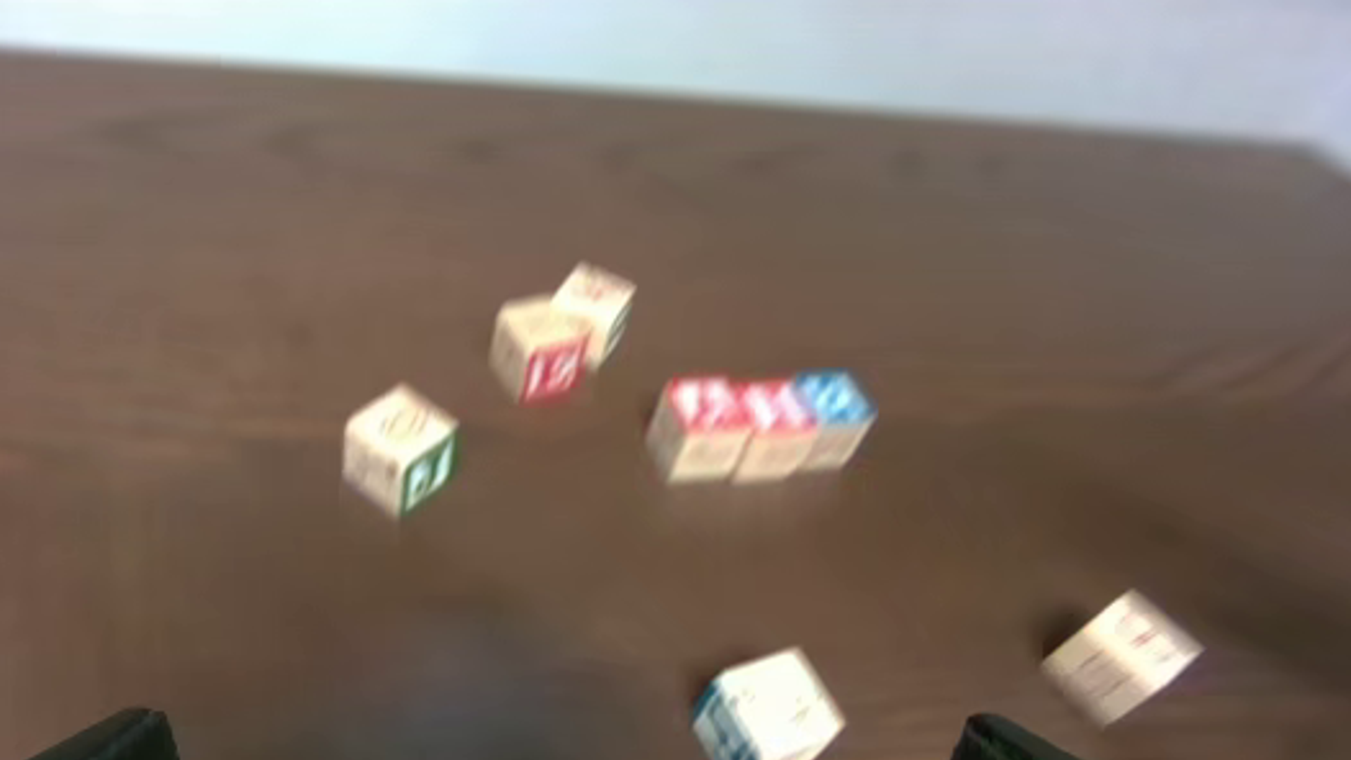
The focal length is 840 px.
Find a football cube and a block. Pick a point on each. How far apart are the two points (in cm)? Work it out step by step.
Football cube: at (699, 430), depth ≈ 33.9 cm
Block: at (769, 720), depth ≈ 25.4 cm
Offset across the image ≈ 9.2 cm
Depth offset = 33.9 - 25.4 = 8.5 cm
Distance = √(offset across the image² + depth offset²) = √(9.2² + 8.5²) = 12.5 cm
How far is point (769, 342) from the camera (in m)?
0.44
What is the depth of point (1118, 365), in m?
0.48
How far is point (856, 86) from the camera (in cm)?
69.1
